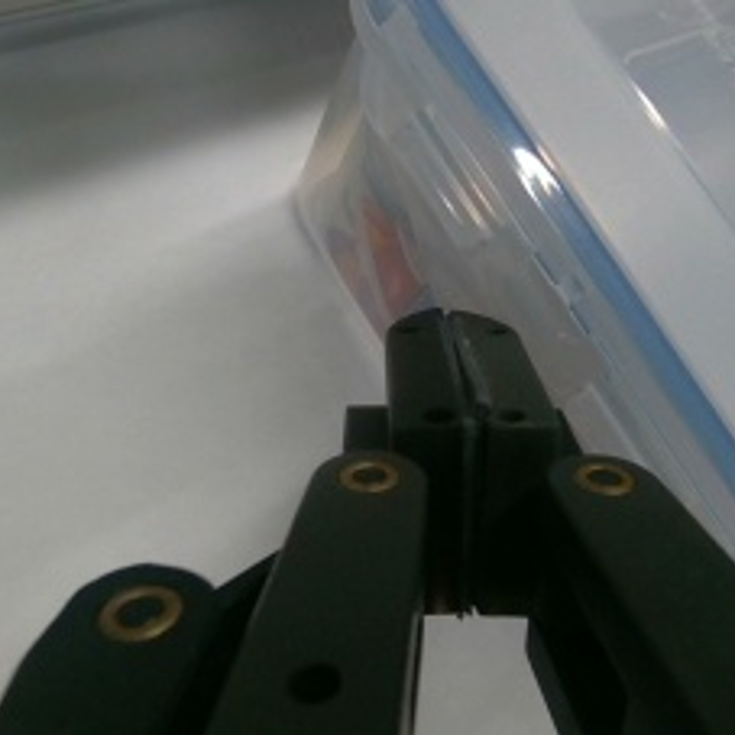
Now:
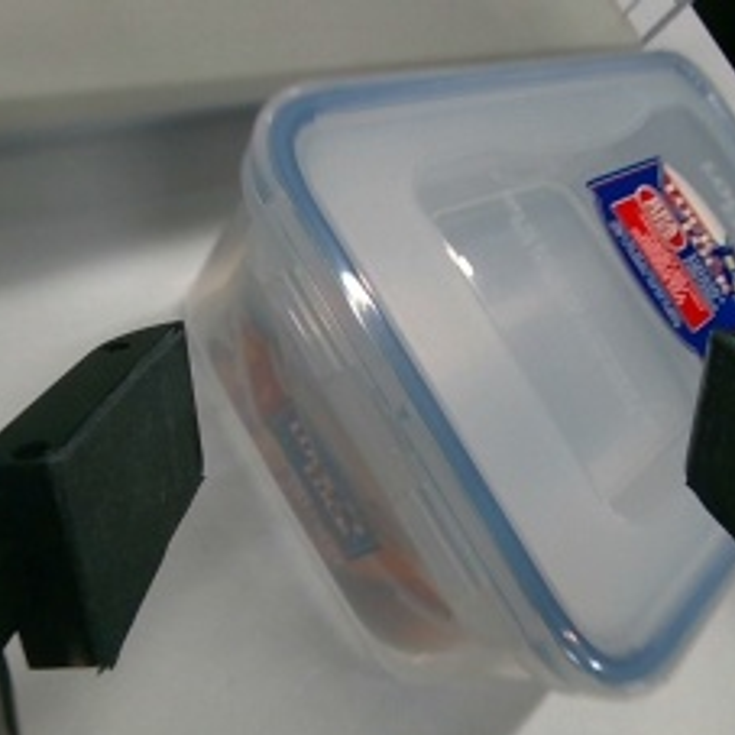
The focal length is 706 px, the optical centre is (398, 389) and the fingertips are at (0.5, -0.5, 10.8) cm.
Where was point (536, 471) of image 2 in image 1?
out of view
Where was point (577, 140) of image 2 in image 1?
out of view
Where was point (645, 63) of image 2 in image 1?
out of view
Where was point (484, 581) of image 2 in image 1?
[687, 492]
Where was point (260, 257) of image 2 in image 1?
[381, 103]
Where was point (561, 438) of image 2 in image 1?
out of view
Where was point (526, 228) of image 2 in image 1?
[724, 43]
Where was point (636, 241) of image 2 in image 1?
out of view
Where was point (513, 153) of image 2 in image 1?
out of view
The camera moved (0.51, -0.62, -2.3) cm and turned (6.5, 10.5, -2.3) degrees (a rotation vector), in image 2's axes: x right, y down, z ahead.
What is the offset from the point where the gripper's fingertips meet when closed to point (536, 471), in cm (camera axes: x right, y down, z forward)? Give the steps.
In image 1: out of view, so can't triangulate
Depth ≈ 12.1 cm
Right of the camera = (x − centre x) × depth / focal length = (536 − 398) × 12.1 / 706 = 2.4 cm
Down from the camera = (y − centre y) × depth / focal length = (471 − 389) × 12.1 / 706 = 1.4 cm
Offset = (right, down, depth) − fingertips = (2.4, 1.4, 12.1) − (0.5, -0.5, 10.8) = (1.9, 1.9, 1.3) cm
Between the fingers? no
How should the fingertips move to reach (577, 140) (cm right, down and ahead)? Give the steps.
In image 1: out of view, so can't triangulate
Depth ≈ 16.8 cm
Right of the camera = (x − centre x) × depth / focal length = (577 − 398) × 16.8 / 706 = 4.3 cm
Down from the camera = (y − centre y) × depth / focal length = (140 − 389) × 16.8 / 706 = -5.9 cm
Offset = (right, down, depth) − fingertips = (4.3, -5.9, 16.8) − (0.5, -0.5, 10.8) = (3.8, -5.4, 6.0) cm
Between the fingers? no
